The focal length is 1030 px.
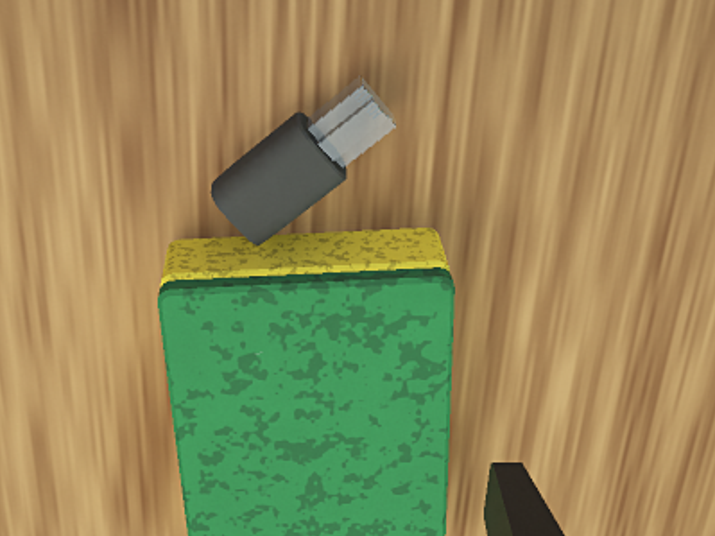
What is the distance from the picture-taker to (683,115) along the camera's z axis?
0.233 m

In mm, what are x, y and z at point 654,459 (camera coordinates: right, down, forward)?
(80, 52, 280)

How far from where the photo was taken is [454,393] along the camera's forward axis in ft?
0.868

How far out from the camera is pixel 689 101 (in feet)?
0.759

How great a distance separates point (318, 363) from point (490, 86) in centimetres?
7.1

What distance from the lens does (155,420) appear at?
0.860 feet

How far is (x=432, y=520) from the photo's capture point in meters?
0.250

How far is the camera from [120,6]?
0.212 metres

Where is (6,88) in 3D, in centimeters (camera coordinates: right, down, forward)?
(-7.5, -3.8, 21.8)

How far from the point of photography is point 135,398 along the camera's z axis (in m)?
0.258

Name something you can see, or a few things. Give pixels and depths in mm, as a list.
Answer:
- plug (300, 162): 216 mm
- sponge (310, 416): 233 mm

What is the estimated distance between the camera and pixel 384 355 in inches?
8.90
